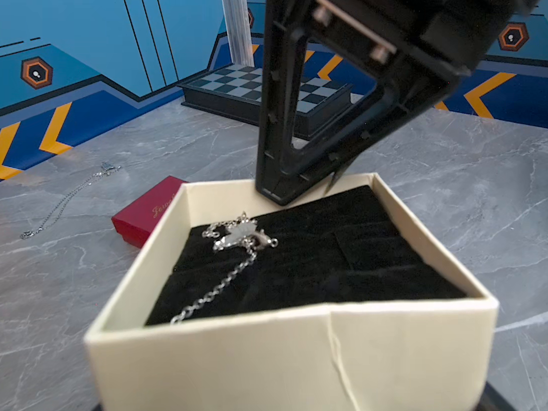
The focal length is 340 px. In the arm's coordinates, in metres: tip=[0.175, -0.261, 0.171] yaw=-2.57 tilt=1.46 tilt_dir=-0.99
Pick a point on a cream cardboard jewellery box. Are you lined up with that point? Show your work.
Cream cardboard jewellery box: at (329, 368)
Where the gripper would land, going straight down: below the picture
Gap right in the picture ≈ 0.005 m
Gap up in the picture ≈ -0.016 m, ignoring height (the point only appears above the landing spot because of the viewpoint)
Picture right, in the arm's axes = (cos(yaw), sin(yaw)) = (cos(-2.57), sin(-2.57)) = (-0.841, -0.541)
Picture up, in the arm's axes = (-sin(yaw), cos(yaw)) = (0.541, -0.841)
Move = gap right · picture right + gap up · picture up = 0.005 · (-0.841, -0.541) + (-0.016) · (0.541, -0.841) = (-0.013, 0.011) m
Goal = tip + move = (0.175, -0.261) + (-0.013, 0.011) = (0.162, -0.250) m
Distance to move = √((-0.013)² + 0.011²) = 0.017 m
Lined up (within 0.02 m)? 0.017 < 0.02, so yes
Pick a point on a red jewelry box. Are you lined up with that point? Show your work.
Red jewelry box: at (136, 220)
Where the gripper would land, going straight down: below the picture
Gap right in the picture ≈ -0.180 m
Gap up in the picture ≈ 0.224 m
Picture right, in the arm's axes = (cos(yaw), sin(yaw)) = (cos(-2.57), sin(-2.57)) = (-0.841, -0.541)
Picture up, in the arm's axes = (-sin(yaw), cos(yaw)) = (0.541, -0.841)
Move = gap right · picture right + gap up · picture up = -0.180 · (-0.841, -0.541) + 0.224 · (0.541, -0.841) = (0.273, -0.091) m
Goal = tip + move = (0.175, -0.261) + (0.273, -0.091) = (0.448, -0.352) m
Distance to move = √(0.273² + (-0.091)²) = 0.288 m
Lined up (within 0.02 m)? 0.288 ≥ 0.02, so no
